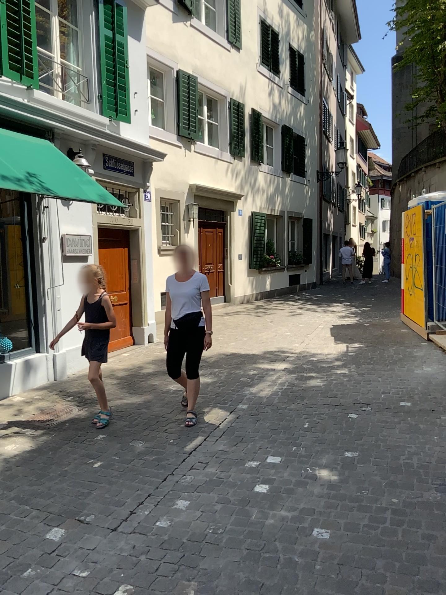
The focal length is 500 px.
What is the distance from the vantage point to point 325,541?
2615 mm

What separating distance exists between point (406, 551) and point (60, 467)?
93.6 inches

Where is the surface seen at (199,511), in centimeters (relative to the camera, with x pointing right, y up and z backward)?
(-15, -130, -298)

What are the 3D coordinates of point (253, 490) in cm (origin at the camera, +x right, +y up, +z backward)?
(19, -126, -321)

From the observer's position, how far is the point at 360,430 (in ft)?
13.5

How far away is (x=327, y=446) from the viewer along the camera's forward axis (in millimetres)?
3826

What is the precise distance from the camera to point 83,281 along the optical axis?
14.8 feet

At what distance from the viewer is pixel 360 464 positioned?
3467 mm

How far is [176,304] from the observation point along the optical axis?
4543 mm

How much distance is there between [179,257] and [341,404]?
6.87 feet

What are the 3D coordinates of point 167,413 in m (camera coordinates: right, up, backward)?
(-0.54, -1.12, -4.72)

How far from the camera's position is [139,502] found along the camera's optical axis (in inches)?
123

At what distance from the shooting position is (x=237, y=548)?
8.54ft

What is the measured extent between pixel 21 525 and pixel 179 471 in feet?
3.53

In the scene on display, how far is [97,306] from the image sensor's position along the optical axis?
14.5 ft
